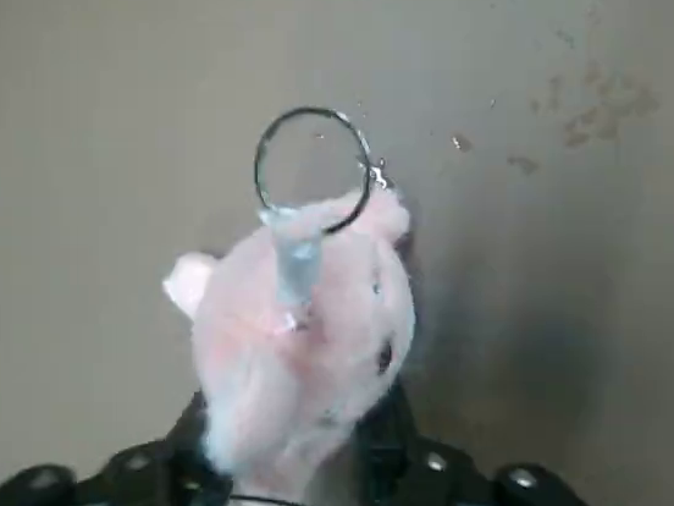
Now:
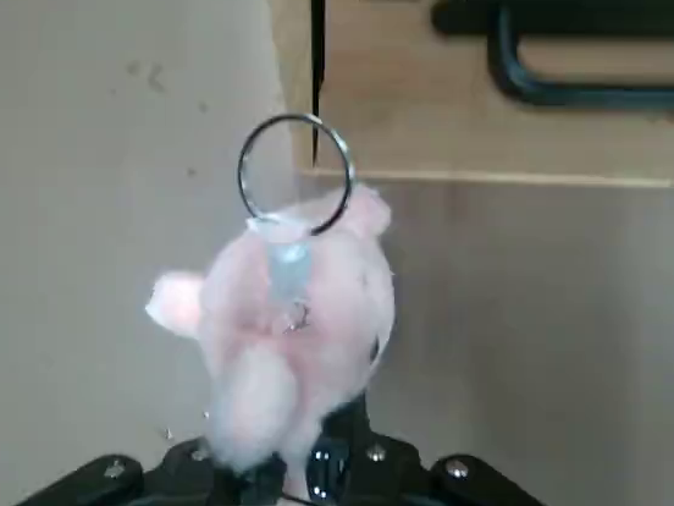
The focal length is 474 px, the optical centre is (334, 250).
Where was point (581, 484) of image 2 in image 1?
out of view
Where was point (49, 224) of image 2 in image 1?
out of view
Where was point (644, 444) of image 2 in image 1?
out of view
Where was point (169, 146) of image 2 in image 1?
out of view
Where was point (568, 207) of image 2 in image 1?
out of view
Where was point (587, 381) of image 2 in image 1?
out of view
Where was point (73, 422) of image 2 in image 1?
[211, 123]
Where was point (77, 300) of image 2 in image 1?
out of view
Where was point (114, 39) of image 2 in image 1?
out of view
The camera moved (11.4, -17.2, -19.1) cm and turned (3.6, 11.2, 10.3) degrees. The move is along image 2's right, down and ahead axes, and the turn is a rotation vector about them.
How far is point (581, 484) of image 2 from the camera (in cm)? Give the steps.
Same point in image 1: out of view, so can't triangulate
Estimated depth ≈ 39.7 cm
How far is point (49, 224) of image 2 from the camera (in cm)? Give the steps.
Same point in image 1: out of view, so can't triangulate
Estimated depth ≈ 40.1 cm
